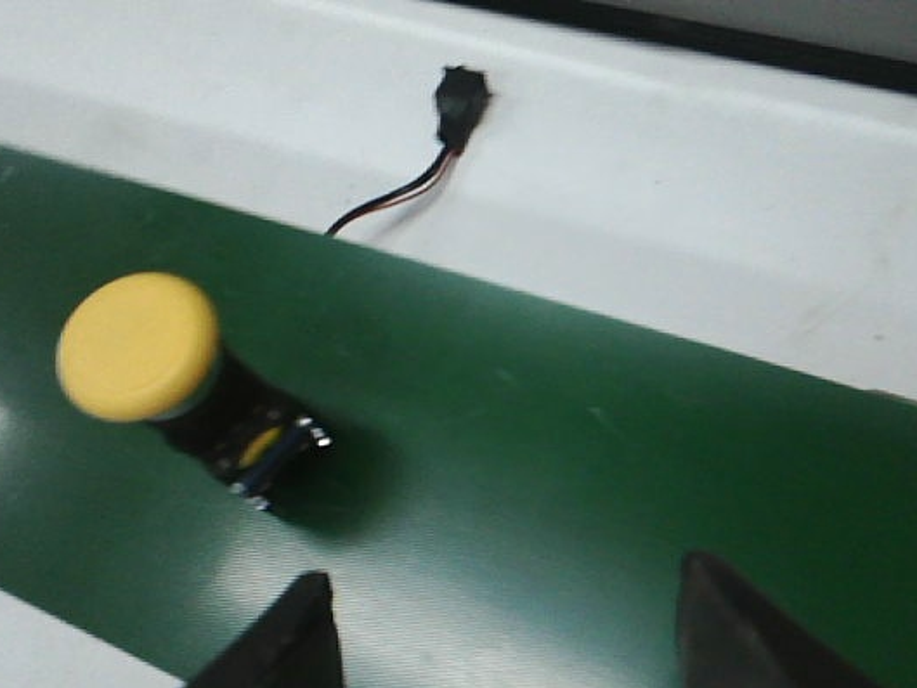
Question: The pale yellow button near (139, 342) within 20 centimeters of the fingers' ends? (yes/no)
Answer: Yes.

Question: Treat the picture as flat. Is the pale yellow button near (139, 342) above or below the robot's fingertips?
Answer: Above.

